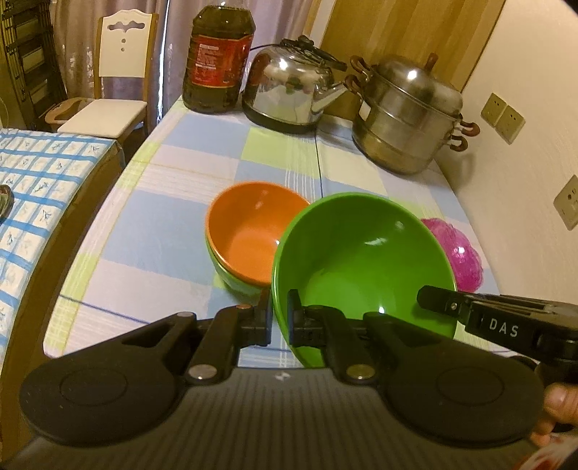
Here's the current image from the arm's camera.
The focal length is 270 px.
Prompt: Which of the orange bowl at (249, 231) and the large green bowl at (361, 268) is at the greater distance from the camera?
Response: orange bowl

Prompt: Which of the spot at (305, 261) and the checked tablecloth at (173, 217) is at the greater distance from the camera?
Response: checked tablecloth at (173, 217)

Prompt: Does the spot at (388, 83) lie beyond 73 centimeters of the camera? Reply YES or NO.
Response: NO

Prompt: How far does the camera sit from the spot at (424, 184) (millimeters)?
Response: 683

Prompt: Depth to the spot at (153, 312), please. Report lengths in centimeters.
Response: 30.3

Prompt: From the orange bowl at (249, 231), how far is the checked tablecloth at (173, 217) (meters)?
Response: 0.135

